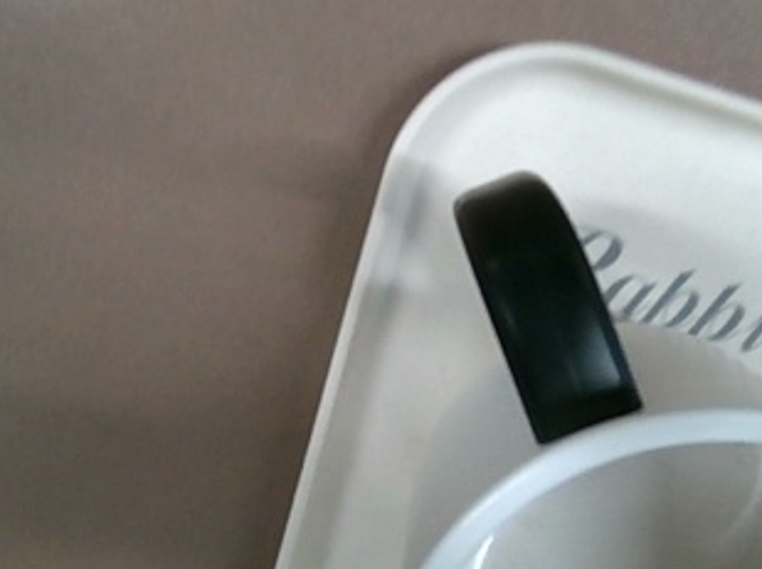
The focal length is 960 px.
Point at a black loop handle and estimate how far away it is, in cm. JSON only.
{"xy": [558, 338], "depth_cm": 12.7}
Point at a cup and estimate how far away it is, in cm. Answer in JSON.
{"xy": [694, 555], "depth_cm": 21.1}
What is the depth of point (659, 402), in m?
0.136
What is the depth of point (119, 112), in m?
0.201
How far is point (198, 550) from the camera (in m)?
0.227
